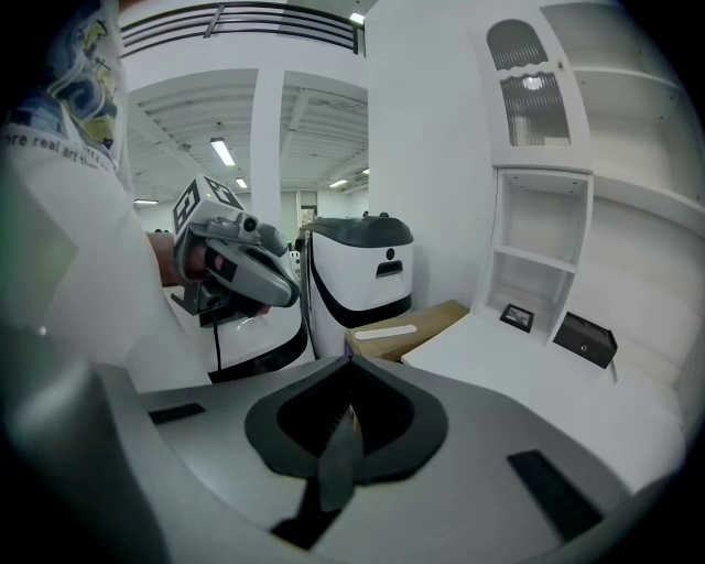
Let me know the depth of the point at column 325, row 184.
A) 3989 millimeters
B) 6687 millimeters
A
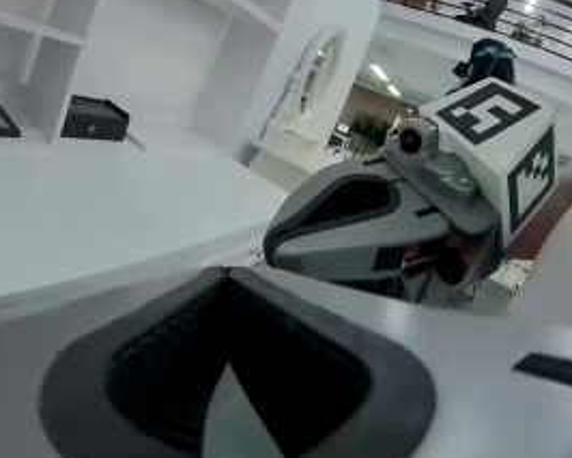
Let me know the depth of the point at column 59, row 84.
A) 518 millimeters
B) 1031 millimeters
A
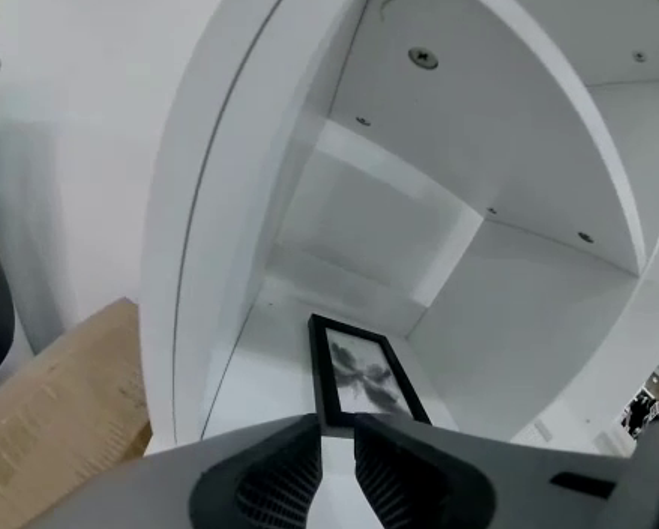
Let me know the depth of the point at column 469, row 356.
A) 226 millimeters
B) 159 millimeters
A
